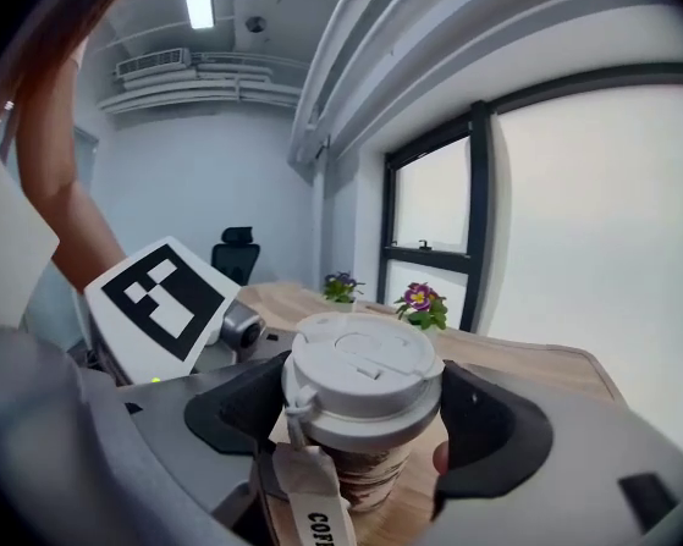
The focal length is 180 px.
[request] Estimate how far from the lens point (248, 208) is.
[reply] about 211.3 centimetres
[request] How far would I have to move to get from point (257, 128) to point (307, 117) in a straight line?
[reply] about 120.4 centimetres
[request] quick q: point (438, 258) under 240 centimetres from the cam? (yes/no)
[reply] yes
